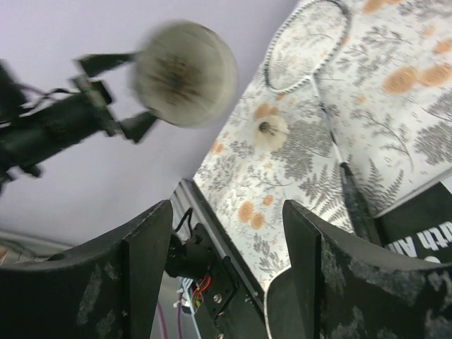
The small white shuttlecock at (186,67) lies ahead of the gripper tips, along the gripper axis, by 94 mm.
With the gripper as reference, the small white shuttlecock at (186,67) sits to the left.
